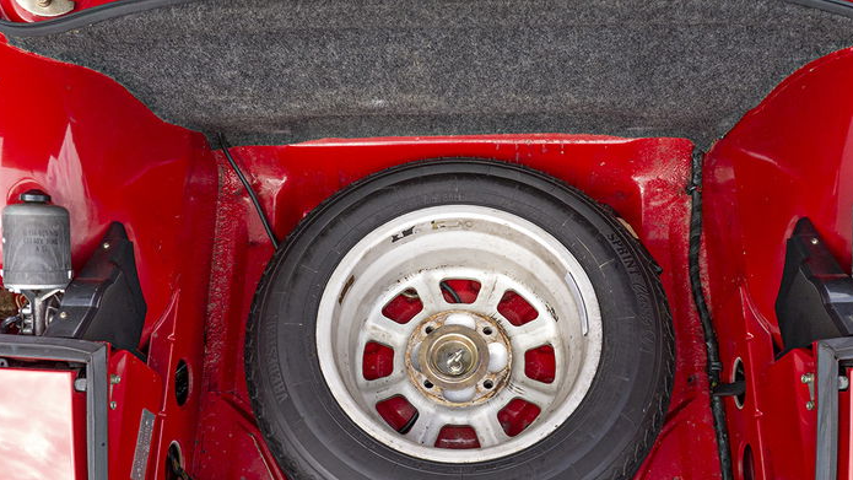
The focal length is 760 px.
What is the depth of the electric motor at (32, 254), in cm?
100.0
